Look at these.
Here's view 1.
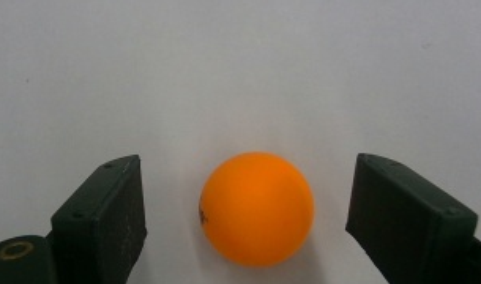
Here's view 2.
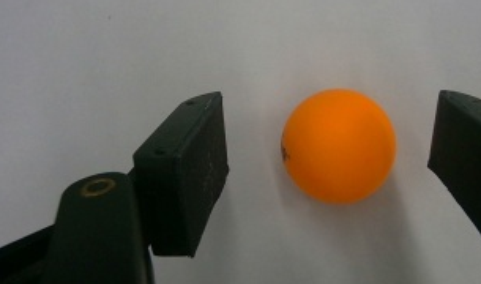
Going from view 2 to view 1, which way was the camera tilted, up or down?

Up.

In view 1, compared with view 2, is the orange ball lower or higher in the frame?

Lower.

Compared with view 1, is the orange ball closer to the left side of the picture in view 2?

No.

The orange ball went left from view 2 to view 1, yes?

Yes.

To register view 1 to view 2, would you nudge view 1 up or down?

Up.

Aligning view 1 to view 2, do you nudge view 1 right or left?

Right.

